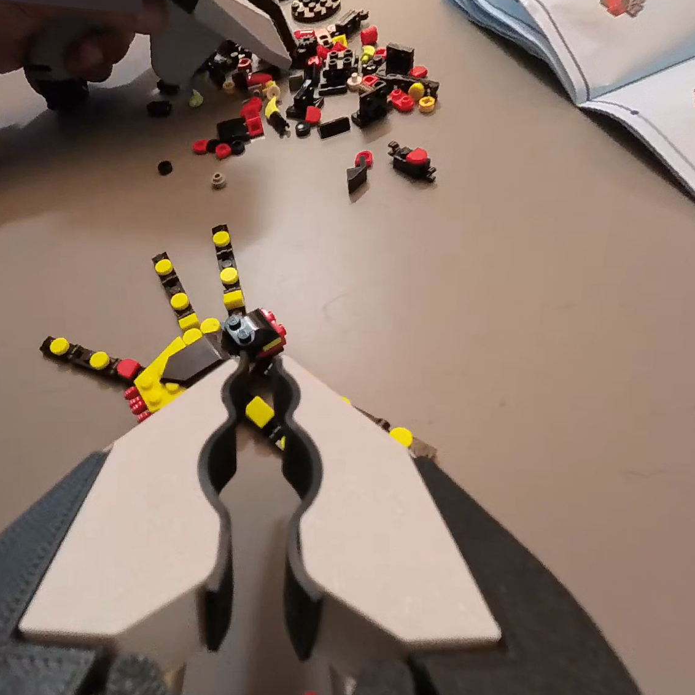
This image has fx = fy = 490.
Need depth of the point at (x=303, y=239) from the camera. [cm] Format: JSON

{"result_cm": 23.9}

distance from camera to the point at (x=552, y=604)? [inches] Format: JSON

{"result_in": 2.8}

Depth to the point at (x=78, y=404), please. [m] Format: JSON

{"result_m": 0.194}

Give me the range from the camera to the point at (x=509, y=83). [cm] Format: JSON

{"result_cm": 29.0}

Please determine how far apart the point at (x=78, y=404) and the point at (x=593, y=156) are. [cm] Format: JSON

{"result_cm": 25.3}

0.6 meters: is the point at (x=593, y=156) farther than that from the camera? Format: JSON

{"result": false}

